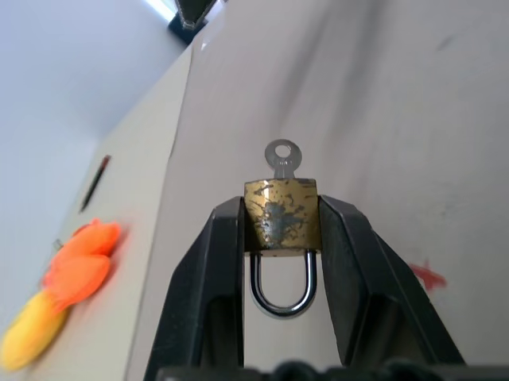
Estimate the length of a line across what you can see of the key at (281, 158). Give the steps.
Real size ≈ 1.1 cm
Endpoints: (266, 158), (301, 158)
Size in the image = 301 − 266 = 35 px
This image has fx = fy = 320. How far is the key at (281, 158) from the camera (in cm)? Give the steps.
Distance = focal length × real size / size in the image = 320 × 1.1 / 35 = 10.1 cm
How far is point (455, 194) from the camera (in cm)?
12.4
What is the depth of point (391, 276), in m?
0.062
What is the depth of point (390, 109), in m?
0.167
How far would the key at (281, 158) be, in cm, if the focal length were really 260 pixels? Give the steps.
Distance = focal length × real size / size in the image = 260 × 1.1 / 35 = 8.2 cm
